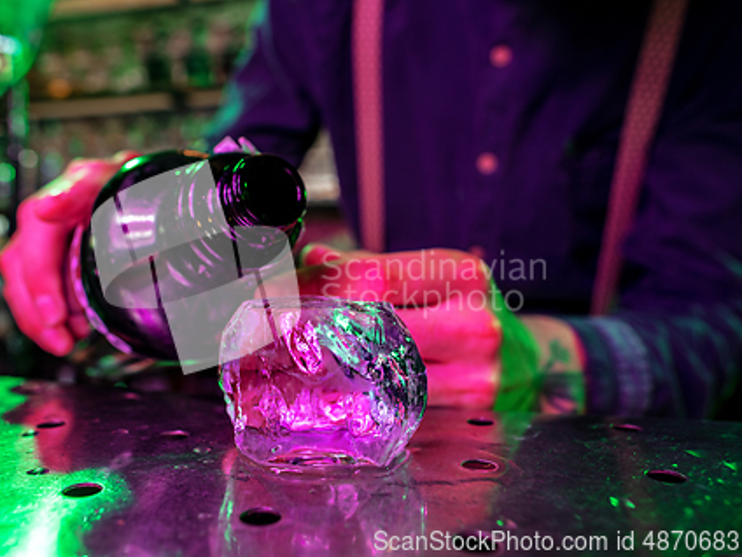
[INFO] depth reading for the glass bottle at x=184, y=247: 30.7 centimeters
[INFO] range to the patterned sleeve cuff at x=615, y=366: 47.6 centimeters
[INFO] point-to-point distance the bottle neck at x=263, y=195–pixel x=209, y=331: 7.3 centimeters
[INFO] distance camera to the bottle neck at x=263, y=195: 28.4 centimeters
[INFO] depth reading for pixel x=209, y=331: 32.7 centimeters
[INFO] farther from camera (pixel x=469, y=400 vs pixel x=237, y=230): pixel x=469, y=400
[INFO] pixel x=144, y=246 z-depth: 31.7 centimeters
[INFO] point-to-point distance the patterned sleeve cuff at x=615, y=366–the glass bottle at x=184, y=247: 30.0 centimeters
